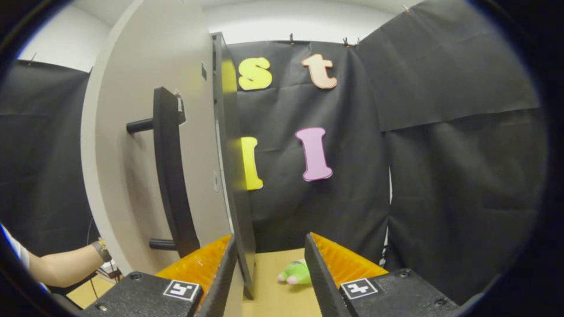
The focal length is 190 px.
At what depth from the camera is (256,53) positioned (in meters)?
0.976

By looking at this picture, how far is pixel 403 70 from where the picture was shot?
25.70 inches

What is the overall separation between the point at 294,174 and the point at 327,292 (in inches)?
34.29

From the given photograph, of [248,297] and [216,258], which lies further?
[248,297]

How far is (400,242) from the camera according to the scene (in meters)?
0.805

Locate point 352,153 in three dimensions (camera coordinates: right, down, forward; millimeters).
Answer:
(366, -31, 926)

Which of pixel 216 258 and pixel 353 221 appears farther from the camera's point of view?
pixel 353 221

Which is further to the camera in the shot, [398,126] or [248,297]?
[398,126]

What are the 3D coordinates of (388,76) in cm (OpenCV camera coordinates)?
(54.8, -47.4, 76.1)

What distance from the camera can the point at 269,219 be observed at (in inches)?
37.19

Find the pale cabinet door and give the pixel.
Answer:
(126,89)

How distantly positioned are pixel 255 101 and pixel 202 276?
989 mm

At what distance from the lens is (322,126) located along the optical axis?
0.931 meters

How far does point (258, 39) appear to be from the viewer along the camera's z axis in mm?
988

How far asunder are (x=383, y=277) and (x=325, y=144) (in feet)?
2.920

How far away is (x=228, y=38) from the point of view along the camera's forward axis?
99.2cm

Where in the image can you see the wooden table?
(278, 312)

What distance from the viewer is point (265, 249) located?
0.952 m

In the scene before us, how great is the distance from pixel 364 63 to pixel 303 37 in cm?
43.1
